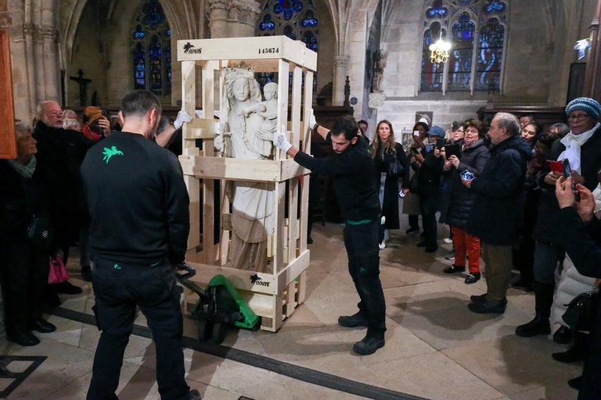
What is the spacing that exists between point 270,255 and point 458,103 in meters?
14.1

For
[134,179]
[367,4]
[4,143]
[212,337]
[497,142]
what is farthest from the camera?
[367,4]

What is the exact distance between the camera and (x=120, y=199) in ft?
7.12

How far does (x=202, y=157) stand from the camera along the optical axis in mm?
3593

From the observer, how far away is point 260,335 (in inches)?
143

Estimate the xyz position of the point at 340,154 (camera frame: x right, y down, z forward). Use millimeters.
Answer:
(299, -345, 3265)

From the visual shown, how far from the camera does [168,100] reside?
58.3ft

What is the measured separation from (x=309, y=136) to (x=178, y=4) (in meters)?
12.1

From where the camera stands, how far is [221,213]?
408 centimetres

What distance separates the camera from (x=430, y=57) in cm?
1650

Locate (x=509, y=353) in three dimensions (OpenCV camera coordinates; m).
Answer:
(1.68, 1.23, 3.50)

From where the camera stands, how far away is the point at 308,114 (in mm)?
3913

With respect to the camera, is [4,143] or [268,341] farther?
[268,341]

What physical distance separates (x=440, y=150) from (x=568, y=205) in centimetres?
387

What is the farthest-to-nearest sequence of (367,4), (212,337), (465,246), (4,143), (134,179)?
(367,4) > (465,246) > (212,337) > (4,143) > (134,179)

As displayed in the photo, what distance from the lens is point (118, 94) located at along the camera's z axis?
18.1m

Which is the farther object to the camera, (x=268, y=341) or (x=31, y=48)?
(x=31, y=48)

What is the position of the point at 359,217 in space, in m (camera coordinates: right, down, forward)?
(0.46, 0.13, 3.34)

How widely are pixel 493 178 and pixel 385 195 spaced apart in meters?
2.40

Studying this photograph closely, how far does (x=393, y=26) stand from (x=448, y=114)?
3.94 meters

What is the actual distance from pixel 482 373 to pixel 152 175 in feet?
8.87

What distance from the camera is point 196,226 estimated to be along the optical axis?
12.9 ft
